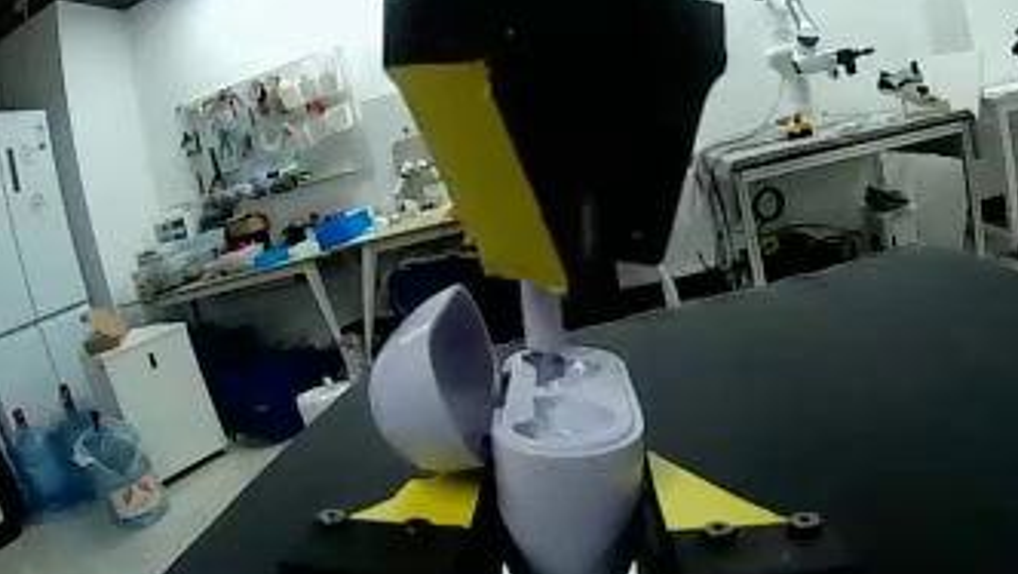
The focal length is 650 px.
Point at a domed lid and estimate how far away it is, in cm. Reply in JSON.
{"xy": [433, 376], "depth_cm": 9.2}
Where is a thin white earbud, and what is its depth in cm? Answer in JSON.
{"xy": [541, 323], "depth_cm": 11.1}
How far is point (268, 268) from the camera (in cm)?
265.8
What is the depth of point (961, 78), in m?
2.35
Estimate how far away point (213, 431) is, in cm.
243.0
